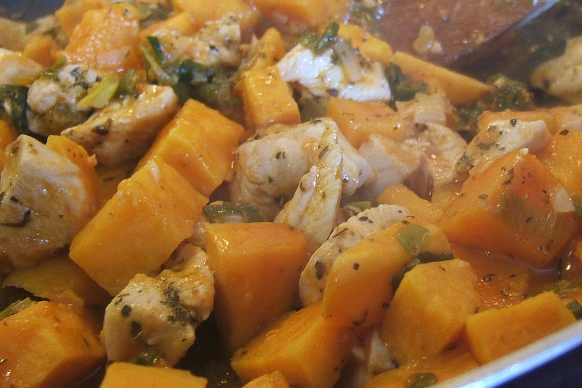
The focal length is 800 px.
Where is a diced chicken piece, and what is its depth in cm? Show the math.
Position in the image: (289, 164)
Edges: (230, 183), (354, 148)
Span in the image = √((354 - 230)² + (183 - 148)²) = 129 px
Physical span ≈ 3.0 cm
Depth = focal length · physical span / span in the image = 800 · 3.0 / 129 = 18.6 cm
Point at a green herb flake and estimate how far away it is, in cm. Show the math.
Position in the image: (232, 211)
Edges: (201, 208), (263, 215)
Span in the image = √((263 - 201)² + (215 - 208)²) = 62 px
Physical span ≈ 1.4 cm
Depth = focal length · physical span / span in the image = 800 · 1.4 / 62 = 18.1 cm
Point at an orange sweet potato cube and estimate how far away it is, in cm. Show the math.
Position in the image: (138, 226)
Edges: (87, 273), (187, 181)
Span in the image = √((187 - 87)² + (273 - 181)²) = 136 px
Physical span ≈ 2.9 cm
Depth = focal length · physical span / span in the image = 800 · 2.9 / 136 = 17.1 cm
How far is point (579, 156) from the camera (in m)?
0.181
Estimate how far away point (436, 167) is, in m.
0.203
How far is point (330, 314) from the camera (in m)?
0.153
